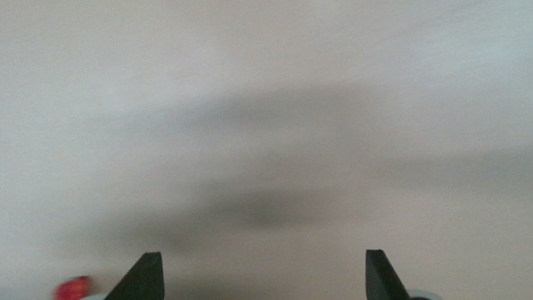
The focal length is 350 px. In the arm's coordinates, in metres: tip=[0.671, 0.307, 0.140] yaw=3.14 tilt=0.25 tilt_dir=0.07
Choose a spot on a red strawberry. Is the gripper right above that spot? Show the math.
Red strawberry: pixel (72, 289)
Where the gripper would land: (313, 177)
Gap right in the picture ≈ -0.262 m
Gap up in the picture ≈ -0.137 m
Picture right, in the arm's axes = (cos(yaw), sin(yaw)) = (cos(3.14), sin(3.14)) = (-1.000, 0.002)
Picture up, in the arm's axes = (-sin(yaw), cos(yaw)) = (-0.002, -1.000)
Move = gap right · picture right + gap up · picture up = -0.262 · (-1.000, 0.002) + (-0.137) · (-0.002, -1.000) = (0.262, 0.136) m
Target = tip + move = (0.671, 0.307) + (0.262, 0.136) = (0.933, 0.443) m
Distance to move = √(0.262² + 0.136²) = 0.295 m
Lined up (within 0.02 m)? 0.295 ≥ 0.02, so no
